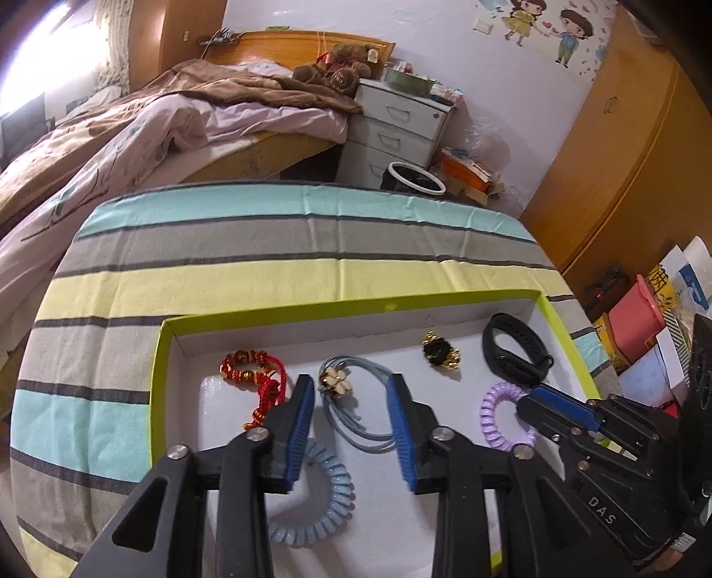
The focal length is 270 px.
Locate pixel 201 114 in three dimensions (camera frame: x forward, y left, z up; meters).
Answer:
(0.488, 0.392, 0.512)

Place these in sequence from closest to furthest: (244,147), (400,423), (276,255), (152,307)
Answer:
(400,423) < (152,307) < (276,255) < (244,147)

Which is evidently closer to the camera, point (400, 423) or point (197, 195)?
point (400, 423)

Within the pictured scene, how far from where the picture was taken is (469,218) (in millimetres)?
309

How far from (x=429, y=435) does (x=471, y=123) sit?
1578mm

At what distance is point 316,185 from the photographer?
10.43 inches

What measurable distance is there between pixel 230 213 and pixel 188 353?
0.141 metres

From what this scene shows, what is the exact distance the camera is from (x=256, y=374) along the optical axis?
0.432 ft

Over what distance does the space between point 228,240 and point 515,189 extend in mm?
1645

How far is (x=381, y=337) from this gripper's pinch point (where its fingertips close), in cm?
4.7

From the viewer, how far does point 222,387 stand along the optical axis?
129mm

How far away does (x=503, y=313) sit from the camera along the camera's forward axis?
20.1 cm

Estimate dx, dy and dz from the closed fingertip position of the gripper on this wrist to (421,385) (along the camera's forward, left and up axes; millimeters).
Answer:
(27, -41, -10)

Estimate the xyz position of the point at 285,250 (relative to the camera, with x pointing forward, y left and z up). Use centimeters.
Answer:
(20.2, 5.2, 4.7)

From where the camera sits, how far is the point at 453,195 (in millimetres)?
1257

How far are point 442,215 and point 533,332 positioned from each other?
0.170 m

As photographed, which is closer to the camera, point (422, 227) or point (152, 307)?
point (152, 307)

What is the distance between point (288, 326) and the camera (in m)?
0.141

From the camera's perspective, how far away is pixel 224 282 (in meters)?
0.172

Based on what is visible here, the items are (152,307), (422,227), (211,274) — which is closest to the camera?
(152,307)

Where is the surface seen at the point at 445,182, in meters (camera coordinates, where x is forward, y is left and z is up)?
(1.222, -0.467, 0.651)

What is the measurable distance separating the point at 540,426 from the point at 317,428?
135mm

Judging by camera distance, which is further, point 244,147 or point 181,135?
point 244,147

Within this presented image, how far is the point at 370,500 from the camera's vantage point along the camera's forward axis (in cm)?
11.1

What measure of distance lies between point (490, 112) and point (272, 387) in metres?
1.622

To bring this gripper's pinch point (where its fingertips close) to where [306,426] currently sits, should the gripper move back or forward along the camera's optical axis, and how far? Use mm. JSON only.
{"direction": "back", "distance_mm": 38}

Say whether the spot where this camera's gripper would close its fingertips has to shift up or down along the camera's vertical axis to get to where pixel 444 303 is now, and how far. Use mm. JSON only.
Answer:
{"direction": "up", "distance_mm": 40}
